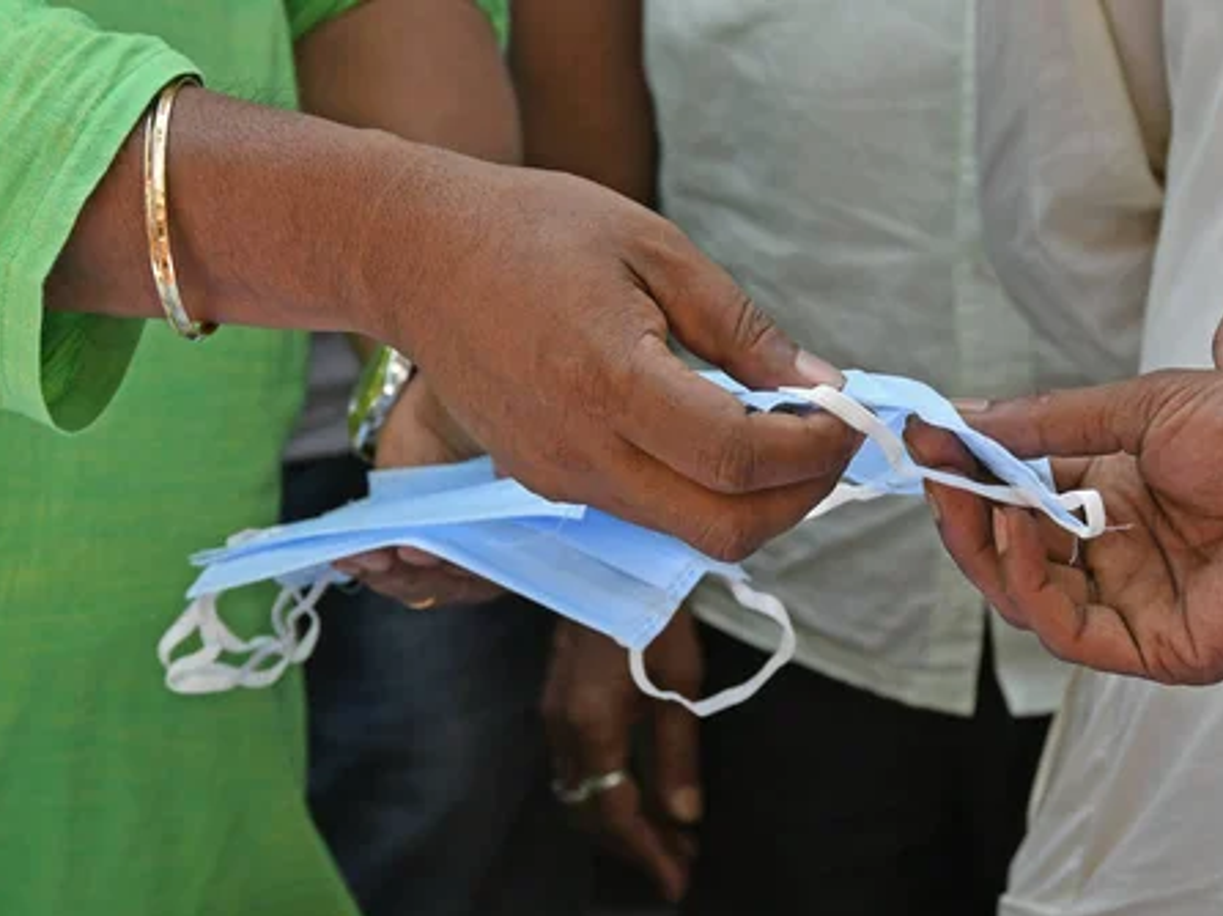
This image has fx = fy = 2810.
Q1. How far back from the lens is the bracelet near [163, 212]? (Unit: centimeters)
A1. 75.5 cm.

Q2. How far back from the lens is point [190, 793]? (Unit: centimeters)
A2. 96.2 cm.

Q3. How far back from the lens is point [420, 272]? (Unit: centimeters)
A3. 76.6 cm.

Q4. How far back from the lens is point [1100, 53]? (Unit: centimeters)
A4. 99.4 cm.

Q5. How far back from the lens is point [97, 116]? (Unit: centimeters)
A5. 74.4 cm.

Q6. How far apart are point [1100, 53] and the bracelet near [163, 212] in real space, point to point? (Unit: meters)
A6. 0.382 m.

